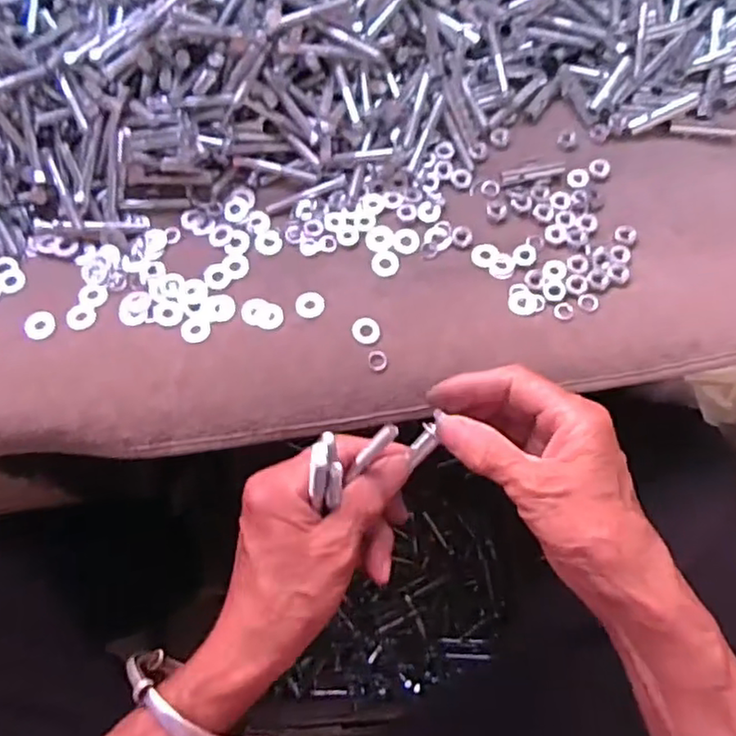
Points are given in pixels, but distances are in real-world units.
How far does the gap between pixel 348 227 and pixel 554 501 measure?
22.3cm

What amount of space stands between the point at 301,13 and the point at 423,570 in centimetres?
51.1

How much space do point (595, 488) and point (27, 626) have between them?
401mm

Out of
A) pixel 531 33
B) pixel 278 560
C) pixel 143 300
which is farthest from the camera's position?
pixel 531 33

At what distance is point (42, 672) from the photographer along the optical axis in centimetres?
45.5

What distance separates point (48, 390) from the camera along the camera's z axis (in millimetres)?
379

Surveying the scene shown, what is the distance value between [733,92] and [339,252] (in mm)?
296

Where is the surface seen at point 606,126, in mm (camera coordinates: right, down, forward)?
(163, -165, 438)

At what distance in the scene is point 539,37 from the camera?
44.5 centimetres

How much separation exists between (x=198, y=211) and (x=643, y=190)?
11.63 inches

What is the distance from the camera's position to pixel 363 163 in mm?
427

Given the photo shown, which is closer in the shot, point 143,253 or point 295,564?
point 295,564

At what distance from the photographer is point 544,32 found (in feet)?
1.454

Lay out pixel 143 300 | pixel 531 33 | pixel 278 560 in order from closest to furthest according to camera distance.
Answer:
pixel 278 560 < pixel 143 300 < pixel 531 33

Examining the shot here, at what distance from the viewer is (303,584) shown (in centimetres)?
29.3

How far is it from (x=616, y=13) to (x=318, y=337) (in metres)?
0.303

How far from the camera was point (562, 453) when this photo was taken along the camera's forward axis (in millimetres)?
301

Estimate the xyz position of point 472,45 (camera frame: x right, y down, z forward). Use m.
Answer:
(0.072, -0.221, 0.439)

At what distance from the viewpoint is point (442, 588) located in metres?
0.655

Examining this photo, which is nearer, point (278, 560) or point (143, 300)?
point (278, 560)

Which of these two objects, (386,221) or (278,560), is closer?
(278,560)

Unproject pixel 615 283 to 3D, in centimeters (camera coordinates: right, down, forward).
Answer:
(15.5, -5.3, 40.1)

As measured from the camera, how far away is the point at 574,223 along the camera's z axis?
16.46 inches
